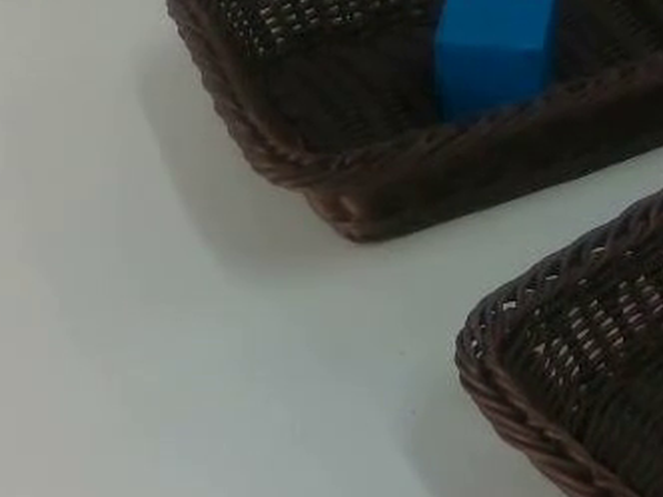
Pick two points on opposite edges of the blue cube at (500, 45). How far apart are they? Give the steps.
Actual span ≈ 5.2 cm
Edge pixels: (436, 45), (552, 45)
Span in pixels = 552 - 436 = 116 px
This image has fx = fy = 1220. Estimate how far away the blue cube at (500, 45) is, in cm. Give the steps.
Distance = focal length × actual span / span in pixels = 1220 × 5.2 / 116 = 54.7 cm
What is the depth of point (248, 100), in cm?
52.0
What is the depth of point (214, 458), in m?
0.489
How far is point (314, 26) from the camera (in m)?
0.631
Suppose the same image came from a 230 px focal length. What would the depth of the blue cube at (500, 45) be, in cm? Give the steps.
Distance = focal length × actual span / span in pixels = 230 × 5.2 / 116 = 10.3 cm
